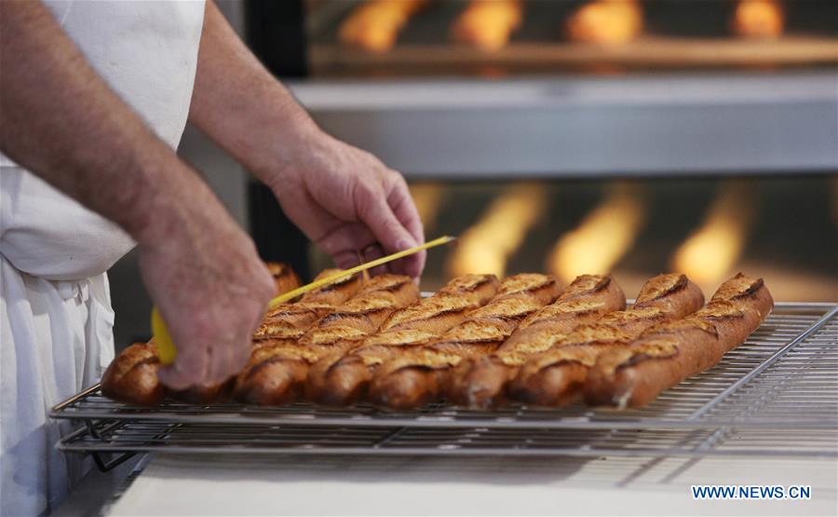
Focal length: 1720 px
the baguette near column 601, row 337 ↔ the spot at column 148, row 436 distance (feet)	1.5
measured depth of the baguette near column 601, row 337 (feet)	5.6
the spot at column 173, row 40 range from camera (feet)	5.9
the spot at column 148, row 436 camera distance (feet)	5.5
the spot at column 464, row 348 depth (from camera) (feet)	5.7
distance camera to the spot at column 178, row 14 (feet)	5.9
